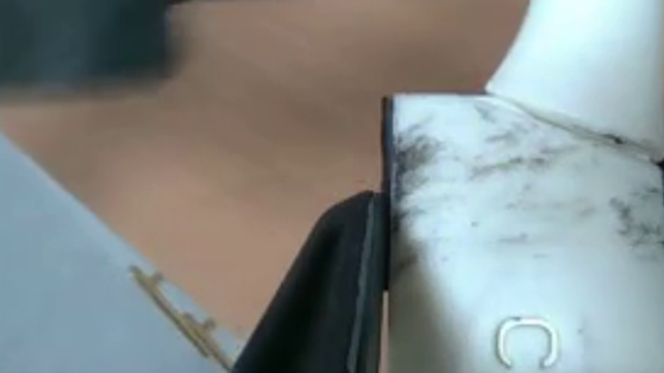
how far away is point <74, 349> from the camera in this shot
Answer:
Roughly 46.7 in.
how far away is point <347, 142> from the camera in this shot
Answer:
Roughly 25.6 in.
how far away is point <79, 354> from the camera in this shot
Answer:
Roughly 46.9 in.
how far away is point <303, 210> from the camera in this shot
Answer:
Roughly 24.1 in.
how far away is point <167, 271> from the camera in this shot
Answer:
Roughly 24.2 in.
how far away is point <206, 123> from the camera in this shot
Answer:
Roughly 28.6 in.
